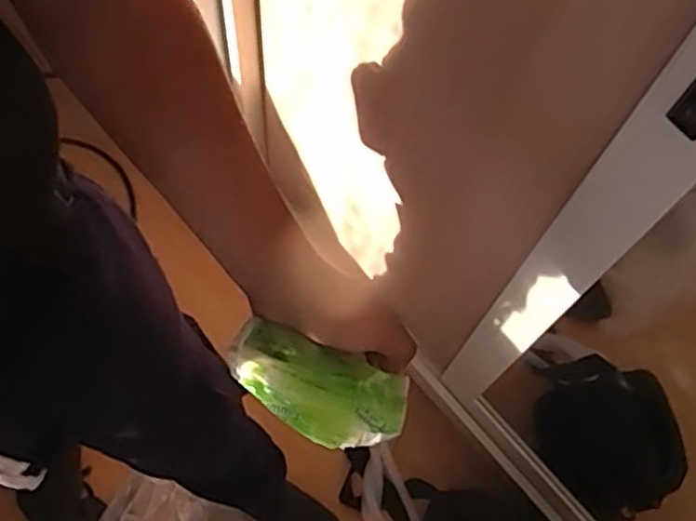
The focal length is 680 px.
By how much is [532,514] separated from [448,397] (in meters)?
0.247

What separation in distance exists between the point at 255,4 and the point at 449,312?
0.551 metres

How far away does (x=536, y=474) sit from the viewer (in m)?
1.166

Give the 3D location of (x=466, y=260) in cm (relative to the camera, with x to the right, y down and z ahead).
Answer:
(17.3, 0.1, 99.1)

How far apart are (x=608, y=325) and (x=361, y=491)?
0.594m

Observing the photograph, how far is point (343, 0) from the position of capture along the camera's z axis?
79.7 cm

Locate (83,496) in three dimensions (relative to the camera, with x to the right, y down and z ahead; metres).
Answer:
(-0.462, 0.412, 1.187)

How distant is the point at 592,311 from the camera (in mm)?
1387

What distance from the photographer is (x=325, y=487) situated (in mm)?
1225

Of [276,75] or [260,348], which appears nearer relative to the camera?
[260,348]

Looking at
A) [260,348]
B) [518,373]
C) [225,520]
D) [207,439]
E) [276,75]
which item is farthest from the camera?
[518,373]

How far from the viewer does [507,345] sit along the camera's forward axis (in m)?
0.942

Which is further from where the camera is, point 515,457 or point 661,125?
point 515,457

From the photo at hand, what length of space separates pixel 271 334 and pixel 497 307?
1.623 feet

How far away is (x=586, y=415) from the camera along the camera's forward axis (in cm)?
120.7

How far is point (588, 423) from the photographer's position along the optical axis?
1207mm

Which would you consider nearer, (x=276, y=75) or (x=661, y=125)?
(x=661, y=125)

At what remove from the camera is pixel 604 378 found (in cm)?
117.6

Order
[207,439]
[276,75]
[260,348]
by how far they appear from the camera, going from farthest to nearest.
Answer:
[276,75]
[207,439]
[260,348]

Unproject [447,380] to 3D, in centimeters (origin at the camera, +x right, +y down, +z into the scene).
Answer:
(17.9, 21.6, 123.0)

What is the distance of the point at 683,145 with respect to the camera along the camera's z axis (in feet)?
1.652

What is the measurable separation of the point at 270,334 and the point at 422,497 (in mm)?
841

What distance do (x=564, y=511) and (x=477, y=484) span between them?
0.164 metres
